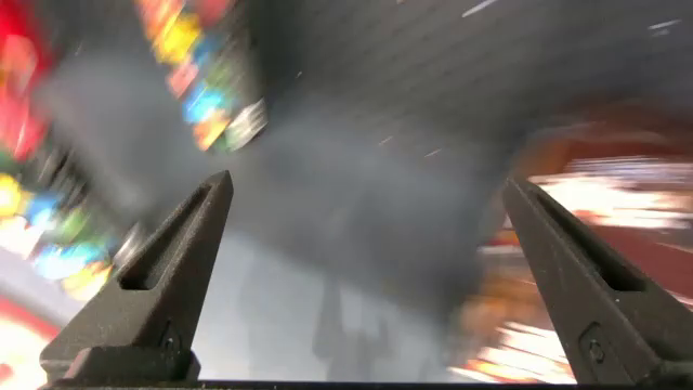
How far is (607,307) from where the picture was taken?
0.072 m

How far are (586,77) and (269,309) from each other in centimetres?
28.6

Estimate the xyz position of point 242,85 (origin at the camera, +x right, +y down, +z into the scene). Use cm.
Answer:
(-10.9, -11.6, 37.1)

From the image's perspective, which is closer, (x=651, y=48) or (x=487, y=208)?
(x=651, y=48)

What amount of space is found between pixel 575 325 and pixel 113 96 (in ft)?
1.757

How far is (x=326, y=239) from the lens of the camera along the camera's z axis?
1.103 feet

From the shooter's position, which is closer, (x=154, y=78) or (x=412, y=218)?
(x=412, y=218)

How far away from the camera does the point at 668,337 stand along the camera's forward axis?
0.212ft

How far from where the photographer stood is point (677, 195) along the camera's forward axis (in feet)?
0.614

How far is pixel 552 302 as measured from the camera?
92 millimetres

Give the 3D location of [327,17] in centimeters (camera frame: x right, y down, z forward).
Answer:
(-1.4, -14.4, 28.6)

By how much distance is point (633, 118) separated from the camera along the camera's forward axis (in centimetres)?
23.1

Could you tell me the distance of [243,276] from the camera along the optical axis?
1.014ft

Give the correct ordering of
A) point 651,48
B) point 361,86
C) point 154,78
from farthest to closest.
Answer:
point 154,78 → point 361,86 → point 651,48

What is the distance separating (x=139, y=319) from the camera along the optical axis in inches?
2.61

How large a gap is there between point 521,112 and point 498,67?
0.040m

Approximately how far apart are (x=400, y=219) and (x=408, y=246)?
0.105ft

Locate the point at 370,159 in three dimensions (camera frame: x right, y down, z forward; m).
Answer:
(0.027, -0.038, 0.376)

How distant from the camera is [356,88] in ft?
1.054

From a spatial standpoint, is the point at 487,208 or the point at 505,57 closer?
the point at 505,57

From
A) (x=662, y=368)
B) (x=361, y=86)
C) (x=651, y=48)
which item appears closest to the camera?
(x=662, y=368)

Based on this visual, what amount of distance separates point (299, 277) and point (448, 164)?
0.571 ft

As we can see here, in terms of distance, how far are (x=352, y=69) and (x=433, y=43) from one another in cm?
7.6
